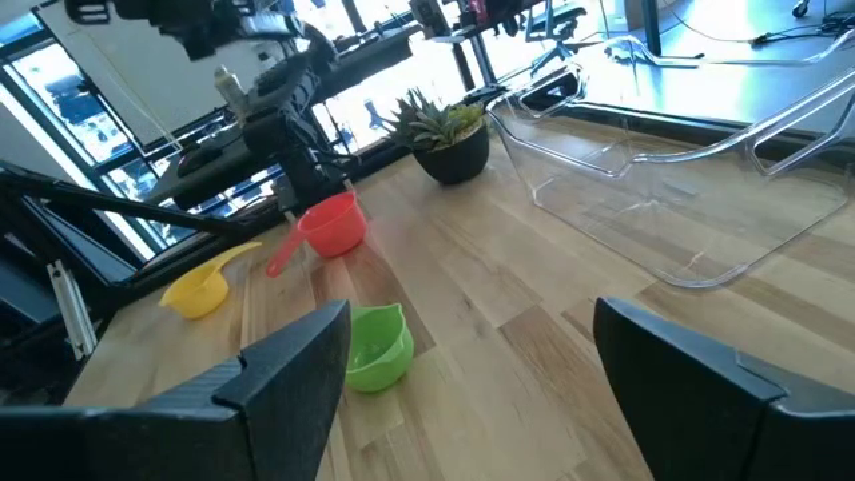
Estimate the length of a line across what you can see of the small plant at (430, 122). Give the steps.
Physical size ≈ 9.7 cm
Endpoints: (396, 115), (470, 132)
Apparent size = sqrt((470 - 396)^2 + (132 - 115)^2) = 76 px
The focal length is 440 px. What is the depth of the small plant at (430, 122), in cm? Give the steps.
Depth = focal length * physical size / apparent size = 440 * 9.7 / 76 = 56.2 cm
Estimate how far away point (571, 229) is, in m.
0.394
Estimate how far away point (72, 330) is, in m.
0.593
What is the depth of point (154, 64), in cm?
249.5
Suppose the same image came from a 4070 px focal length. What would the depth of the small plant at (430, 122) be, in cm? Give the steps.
Depth = focal length * physical size / apparent size = 4070 * 9.7 / 76 = 519.5 cm
